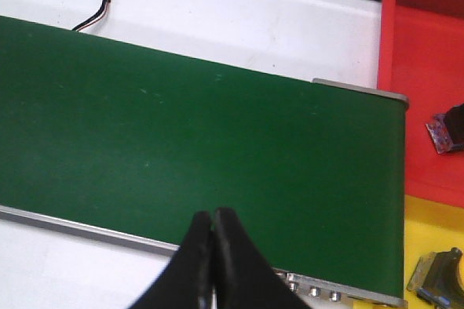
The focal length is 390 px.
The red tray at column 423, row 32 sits 16 inches from the gripper's fingertips.
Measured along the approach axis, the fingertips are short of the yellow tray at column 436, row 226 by 8 inches.
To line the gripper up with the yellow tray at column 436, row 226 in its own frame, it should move 7 inches to the right and 5 inches down.
